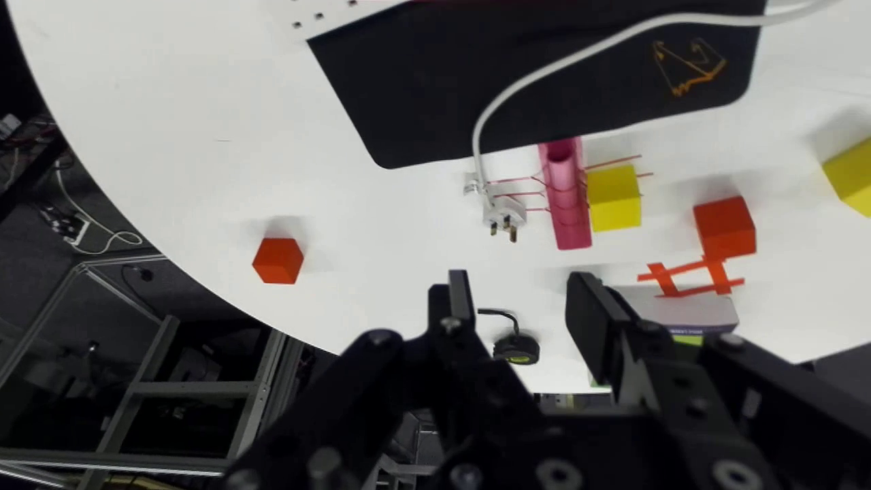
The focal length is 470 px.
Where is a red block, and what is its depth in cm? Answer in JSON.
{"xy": [724, 222], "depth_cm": 51.4}
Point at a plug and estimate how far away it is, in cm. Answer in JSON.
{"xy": [506, 213], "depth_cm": 57.6}
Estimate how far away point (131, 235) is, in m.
2.059
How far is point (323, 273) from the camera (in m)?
0.747
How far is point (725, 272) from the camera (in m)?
0.630
